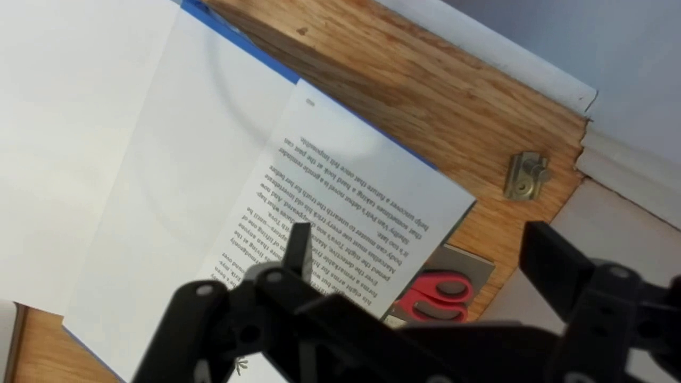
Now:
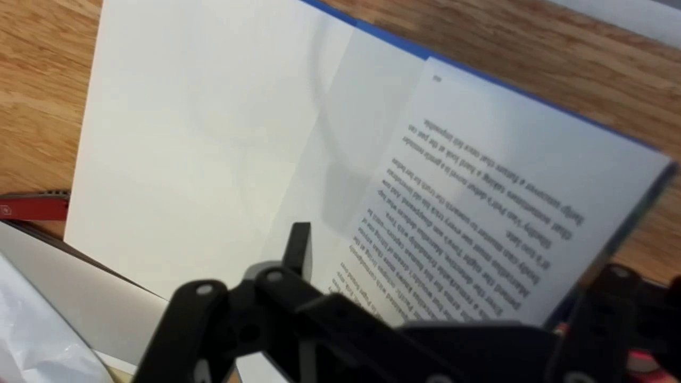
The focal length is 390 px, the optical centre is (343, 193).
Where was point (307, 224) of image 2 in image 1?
on the gripper
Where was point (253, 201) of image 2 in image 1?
[79, 183]
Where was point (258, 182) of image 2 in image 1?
[82, 162]
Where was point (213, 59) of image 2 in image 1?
[10, 20]
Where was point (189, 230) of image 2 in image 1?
[2, 213]
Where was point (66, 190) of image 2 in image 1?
out of view
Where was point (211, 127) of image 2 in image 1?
[17, 100]
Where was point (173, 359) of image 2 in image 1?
on the gripper
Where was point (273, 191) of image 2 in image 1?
[101, 172]
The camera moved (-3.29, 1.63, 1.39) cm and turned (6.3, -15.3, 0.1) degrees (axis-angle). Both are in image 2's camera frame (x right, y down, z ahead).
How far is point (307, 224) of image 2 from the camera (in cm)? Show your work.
Same point in image 1: it moves with the camera, so can't triangulate
Estimated depth ≈ 15.2 cm
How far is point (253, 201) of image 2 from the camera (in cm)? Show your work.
Same point in image 1: (79, 183)
Lens distortion: small
Corrected for the turn = (79, 183) rotated by (-6.3, 15.3, -0.1) degrees = (210, 225)
Shift in x = 210 - 253 = -43 px
Pixels from centre = 210 - 343 = -133 px
Depth = (focal length · move right - pixels from centre · move ahead) / shift = (390 · (-3.29) - (-133) · 1.39) / (-43) = (-1283.1 - (-184.87)) / (-43) = -1098.23 / (-43) = 25.5 cm
